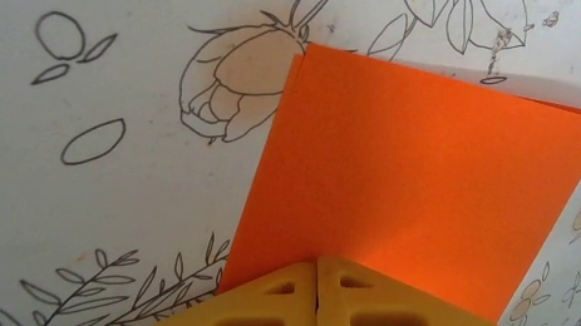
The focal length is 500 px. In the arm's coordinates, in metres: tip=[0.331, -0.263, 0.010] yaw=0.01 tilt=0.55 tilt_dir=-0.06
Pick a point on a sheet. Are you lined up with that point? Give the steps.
Sheet: pixel (413, 176)
Where the gripper would land: (313, 279)
Gap right in the image ≈ 0.021 m
Gap up in the image ≈ 0.017 m
Image right, in the arm's axes = (cos(yaw), sin(yaw)) = (cos(0.01), sin(0.01)) = (1.000, 0.010)
Image up, in the arm's axes = (-sin(yaw), cos(yaw)) = (-0.010, 1.000)
Move = gap right * image right + gap up * image up = 0.021 * (1.000, 0.010) + 0.017 * (-0.010, 1.000) = (0.021, 0.017) m
Goal = tip + move = (0.331, -0.263) + (0.021, 0.017) = (0.352, -0.246) m
Distance to move = sqrt(0.021^2 + 0.017^2) = 0.027 m
Lined up (within 0.02 m)? 0.027 >= 0.02, so no
